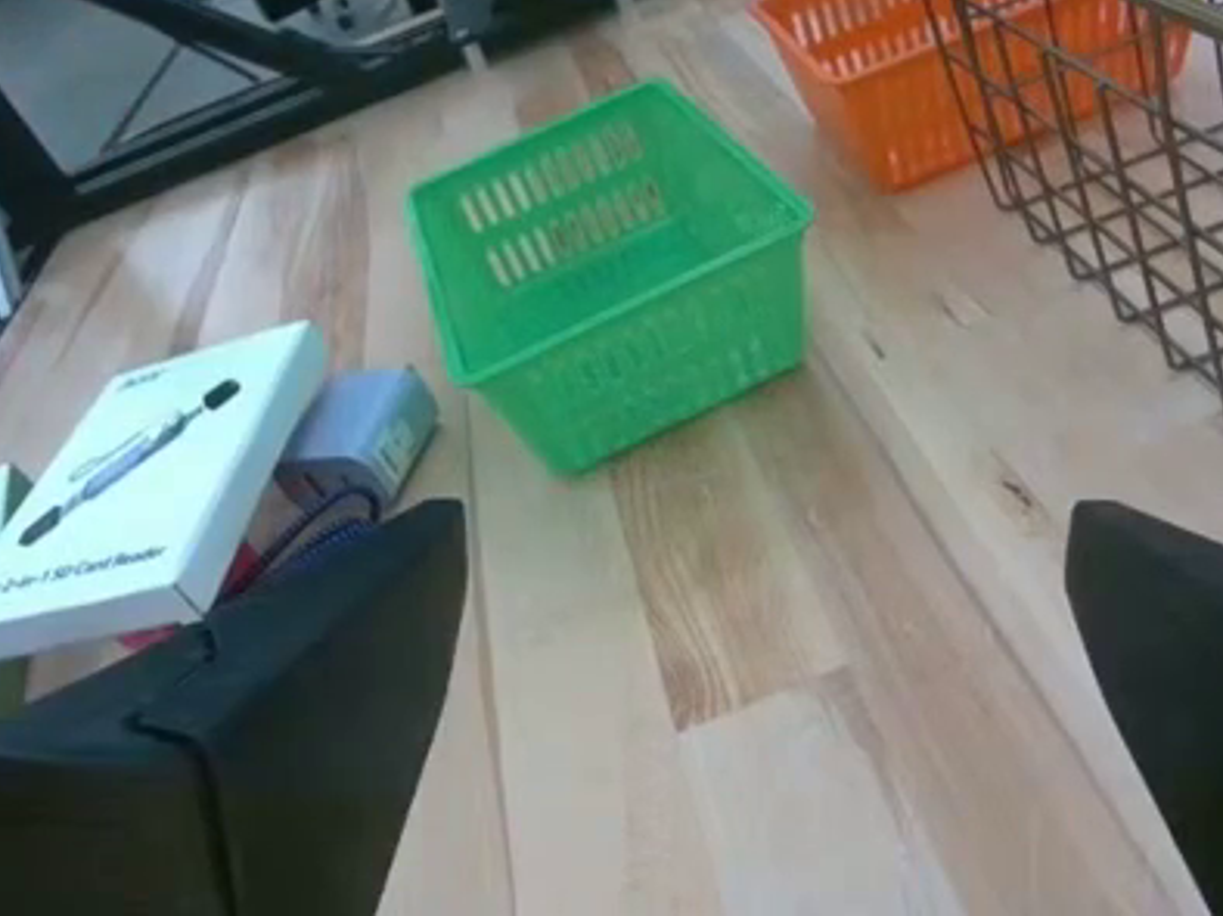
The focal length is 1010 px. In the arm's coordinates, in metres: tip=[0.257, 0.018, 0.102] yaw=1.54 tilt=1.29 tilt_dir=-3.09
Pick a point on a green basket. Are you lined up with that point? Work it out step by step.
Green basket: at (613, 234)
Going straight down, the gripper lands: below the picture
Error right in the picture ≈ -0.073 m
Error up in the picture ≈ 0.290 m
Picture right, in the arm's axes = (cos(yaw), sin(yaw)) = (cos(1.54), sin(1.54)) = (0.031, 1.000)
Picture up, in the arm's axes = (-sin(yaw), cos(yaw)) = (-1.000, 0.031)
Move = error right × picture right + error up × picture up = -0.073 × (0.031, 1.000) + 0.290 × (-1.000, 0.031) = (-0.292, -0.064) m
Target = tip + move = (0.257, 0.018) + (-0.292, -0.064) = (-0.035, -0.046) m
Distance to move = √((-0.292)² + (-0.064)²) = 0.299 m
Lined up (within 0.02 m)? 0.299 ≥ 0.02, so no
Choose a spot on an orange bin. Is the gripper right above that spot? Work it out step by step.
Orange bin: at (845, 20)
Going straight down, the gripper lands: below the picture
Error right in the picture ≈ 0.042 m
Error up in the picture ≈ 0.368 m
Picture right, in the arm's axes = (cos(yaw), sin(yaw)) = (cos(1.54), sin(1.54)) = (0.031, 1.000)
Picture up, in the arm's axes = (-sin(yaw), cos(yaw)) = (-1.000, 0.031)
Move = error right × picture right + error up × picture up = 0.042 × (0.031, 1.000) + 0.368 × (-1.000, 0.031) = (-0.367, 0.053) m
Target = tip + move = (0.257, 0.018) + (-0.367, 0.053) = (-0.110, 0.071) m
Distance to move = √((-0.367)² + 0.053²) = 0.371 m
Lined up (within 0.02 m)? 0.371 ≥ 0.02, so no
